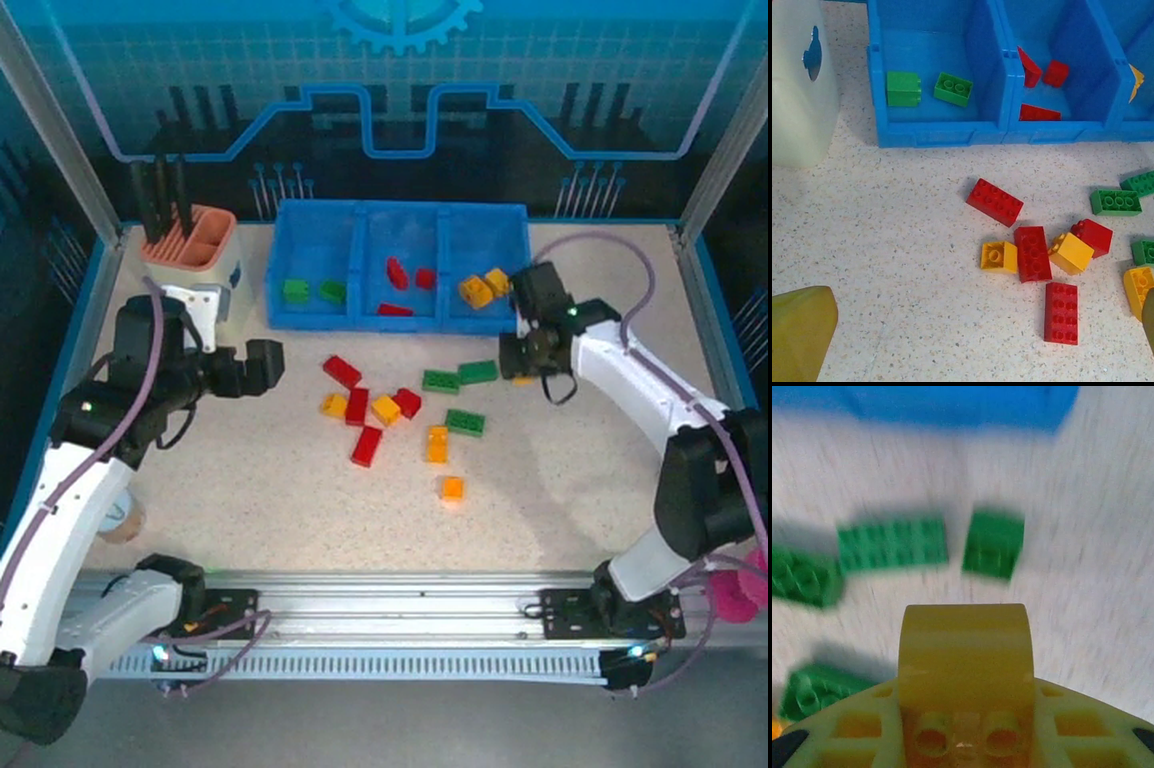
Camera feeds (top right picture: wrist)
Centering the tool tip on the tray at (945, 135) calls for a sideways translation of 5.2 cm left.
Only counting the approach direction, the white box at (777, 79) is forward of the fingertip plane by 17.8 cm.
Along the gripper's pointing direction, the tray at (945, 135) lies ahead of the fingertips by 28.7 cm.
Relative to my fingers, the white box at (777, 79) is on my left.
